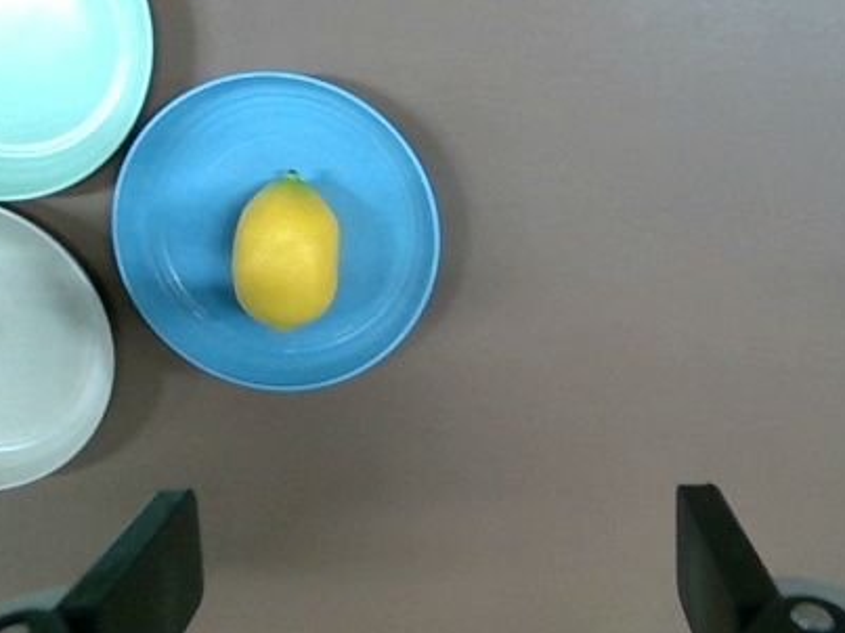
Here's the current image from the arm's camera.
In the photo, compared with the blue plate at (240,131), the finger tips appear lower.
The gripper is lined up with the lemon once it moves 0.10 m to the left and 0.00 m up.
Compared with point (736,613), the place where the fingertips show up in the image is higher.
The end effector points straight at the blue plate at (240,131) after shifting 0.14 m to the left and 0.06 m up.
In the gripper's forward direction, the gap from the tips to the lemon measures 0.29 m.
